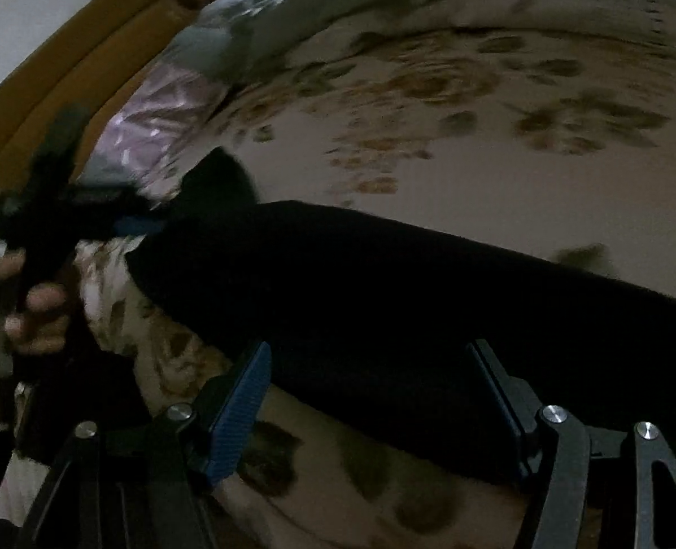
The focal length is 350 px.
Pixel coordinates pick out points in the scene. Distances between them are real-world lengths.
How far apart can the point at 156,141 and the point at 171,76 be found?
192 millimetres

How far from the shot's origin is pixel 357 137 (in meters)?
0.40

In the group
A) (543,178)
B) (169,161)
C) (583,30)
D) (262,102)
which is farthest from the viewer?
(169,161)

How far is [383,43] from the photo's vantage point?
21.46 inches

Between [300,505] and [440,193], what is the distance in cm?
26.5

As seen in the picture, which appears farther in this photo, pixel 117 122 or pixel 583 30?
pixel 117 122

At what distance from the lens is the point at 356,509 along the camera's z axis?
0.17m

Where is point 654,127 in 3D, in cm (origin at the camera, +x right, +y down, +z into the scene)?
(29.1, -13.3, 20.0)

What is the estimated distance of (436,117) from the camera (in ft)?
1.15

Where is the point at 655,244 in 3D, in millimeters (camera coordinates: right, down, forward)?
(212, -17, 160)

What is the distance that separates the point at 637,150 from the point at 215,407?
1.115 feet

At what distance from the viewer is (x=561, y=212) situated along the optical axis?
21.4 centimetres

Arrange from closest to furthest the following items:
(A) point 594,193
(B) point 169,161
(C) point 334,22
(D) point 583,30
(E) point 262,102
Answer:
1. (A) point 594,193
2. (D) point 583,30
3. (C) point 334,22
4. (E) point 262,102
5. (B) point 169,161

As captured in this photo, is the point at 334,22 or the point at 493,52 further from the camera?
the point at 334,22

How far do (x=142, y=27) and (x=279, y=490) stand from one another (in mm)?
1293

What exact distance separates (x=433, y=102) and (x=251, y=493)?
1.436ft

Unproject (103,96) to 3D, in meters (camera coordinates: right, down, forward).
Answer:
(-0.746, -0.529, 0.793)

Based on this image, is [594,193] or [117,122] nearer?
[594,193]

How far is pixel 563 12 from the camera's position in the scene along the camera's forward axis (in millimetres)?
303

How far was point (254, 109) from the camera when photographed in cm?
63.1

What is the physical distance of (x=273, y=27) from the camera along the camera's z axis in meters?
0.60

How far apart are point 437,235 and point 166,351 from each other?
295mm

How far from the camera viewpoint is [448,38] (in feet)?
1.50
